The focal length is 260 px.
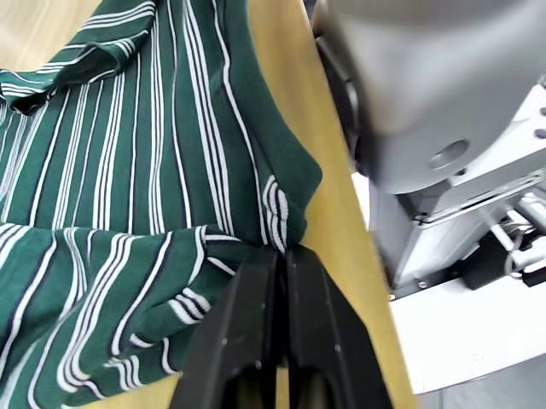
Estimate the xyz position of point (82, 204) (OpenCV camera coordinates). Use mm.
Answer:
(-125, -11, 167)

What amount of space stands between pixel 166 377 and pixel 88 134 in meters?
0.183

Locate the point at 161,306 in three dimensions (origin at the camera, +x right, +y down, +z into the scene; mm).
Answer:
(-43, 32, 97)

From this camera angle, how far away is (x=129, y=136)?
0.176 meters

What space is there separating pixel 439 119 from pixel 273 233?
0.113m

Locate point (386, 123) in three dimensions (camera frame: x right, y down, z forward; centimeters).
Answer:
(5.8, -5.1, 13.6)

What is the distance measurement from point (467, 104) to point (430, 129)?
20 mm

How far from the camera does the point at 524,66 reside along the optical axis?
124 millimetres

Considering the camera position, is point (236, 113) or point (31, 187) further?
point (31, 187)

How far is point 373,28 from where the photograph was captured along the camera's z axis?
0.123 metres

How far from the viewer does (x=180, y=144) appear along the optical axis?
0.430 ft

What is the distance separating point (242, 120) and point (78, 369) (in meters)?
0.125

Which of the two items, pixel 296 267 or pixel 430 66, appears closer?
pixel 296 267

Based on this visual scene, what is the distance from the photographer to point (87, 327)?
0.355 feet

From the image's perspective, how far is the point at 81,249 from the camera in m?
0.129

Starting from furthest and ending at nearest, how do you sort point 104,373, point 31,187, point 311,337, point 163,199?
point 31,187
point 163,199
point 104,373
point 311,337

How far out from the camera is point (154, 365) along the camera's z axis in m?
0.098

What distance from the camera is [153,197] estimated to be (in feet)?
0.428

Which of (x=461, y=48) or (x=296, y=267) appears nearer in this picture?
(x=296, y=267)

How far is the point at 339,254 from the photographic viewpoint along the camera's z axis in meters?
0.098

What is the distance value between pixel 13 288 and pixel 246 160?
0.138 metres

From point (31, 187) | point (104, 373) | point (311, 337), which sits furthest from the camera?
point (31, 187)

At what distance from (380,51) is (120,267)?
156 mm
